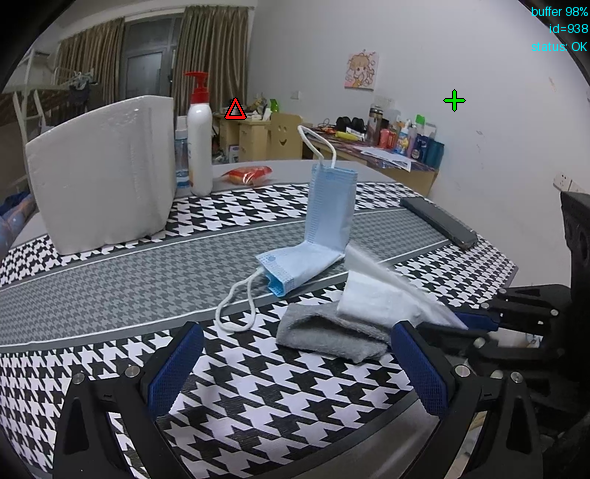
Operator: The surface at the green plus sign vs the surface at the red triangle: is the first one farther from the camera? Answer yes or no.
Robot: no
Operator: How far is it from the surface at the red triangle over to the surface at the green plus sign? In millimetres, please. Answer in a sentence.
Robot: The direct distance between the surface at the red triangle and the surface at the green plus sign works out to 2333 mm.
